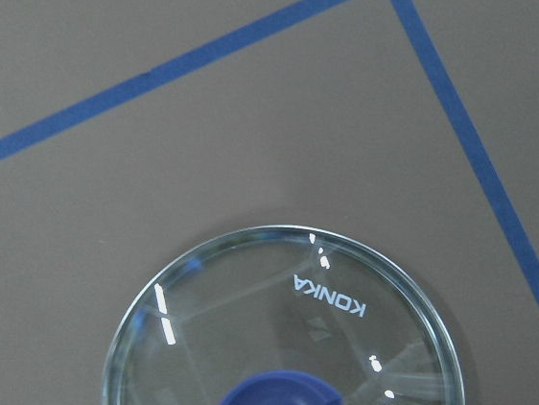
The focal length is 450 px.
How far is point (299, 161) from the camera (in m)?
0.23
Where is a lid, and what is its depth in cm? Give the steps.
Position in the image: (286, 335)
Edges: (115, 335), (448, 335)
Apparent size = 448 - 115 = 333 px
Real size ≈ 16.9 cm
Distance from the camera = focal length × real size / apparent size = 450 × 16.9 / 333 = 22.8 cm
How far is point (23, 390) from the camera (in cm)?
22.6
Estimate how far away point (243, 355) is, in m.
0.23
